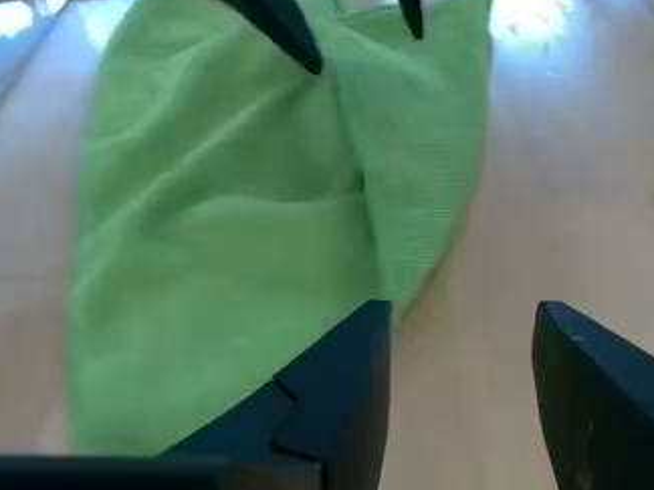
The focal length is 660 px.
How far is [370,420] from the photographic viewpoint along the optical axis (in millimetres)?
82

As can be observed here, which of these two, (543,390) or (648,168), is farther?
(648,168)

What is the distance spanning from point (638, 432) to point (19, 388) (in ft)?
0.75

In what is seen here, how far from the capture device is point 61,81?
0.38 meters

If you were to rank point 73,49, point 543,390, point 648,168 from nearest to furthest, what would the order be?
point 543,390, point 648,168, point 73,49

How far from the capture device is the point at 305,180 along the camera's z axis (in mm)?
284

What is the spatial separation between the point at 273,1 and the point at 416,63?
8.8cm

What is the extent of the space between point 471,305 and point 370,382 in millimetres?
158

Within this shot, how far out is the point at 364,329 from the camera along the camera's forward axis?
0.09 metres

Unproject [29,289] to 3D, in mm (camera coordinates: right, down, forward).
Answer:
(-117, 17, 277)

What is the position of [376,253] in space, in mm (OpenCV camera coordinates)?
(20, 3, 251)

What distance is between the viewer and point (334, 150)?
0.29 meters

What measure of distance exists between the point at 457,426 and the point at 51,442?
0.434 feet

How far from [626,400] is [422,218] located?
7.44 inches

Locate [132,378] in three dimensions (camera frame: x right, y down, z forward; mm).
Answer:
(-66, 46, 238)

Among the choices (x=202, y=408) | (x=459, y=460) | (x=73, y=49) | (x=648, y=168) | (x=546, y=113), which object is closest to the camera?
(x=459, y=460)

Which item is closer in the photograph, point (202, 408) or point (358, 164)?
point (202, 408)

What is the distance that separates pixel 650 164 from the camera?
0.850 ft

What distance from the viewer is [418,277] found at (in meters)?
0.24

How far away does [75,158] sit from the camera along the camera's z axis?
13.03 inches

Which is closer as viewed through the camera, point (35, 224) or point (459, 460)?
point (459, 460)

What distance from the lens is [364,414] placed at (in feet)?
0.25

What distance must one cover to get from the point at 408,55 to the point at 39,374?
0.690 feet
